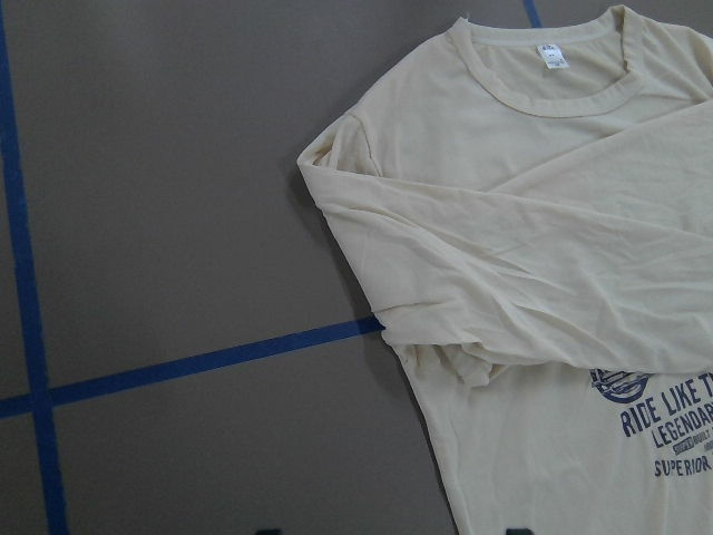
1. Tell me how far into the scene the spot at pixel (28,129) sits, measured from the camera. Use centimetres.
Approximately 31.4 centimetres.
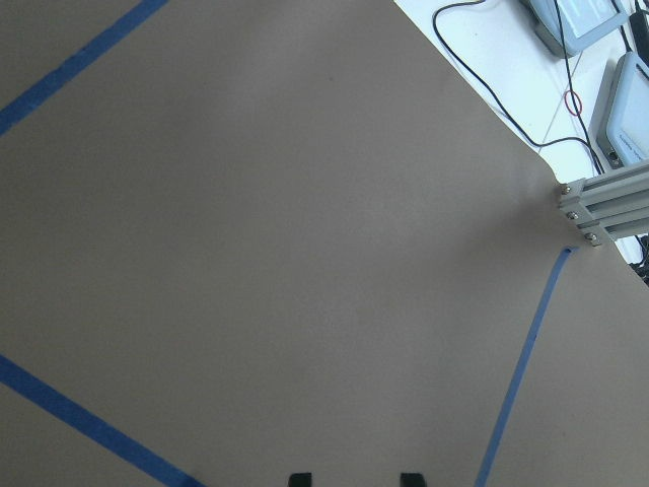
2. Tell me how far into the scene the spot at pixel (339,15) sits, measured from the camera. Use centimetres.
Approximately 38.6 centimetres.
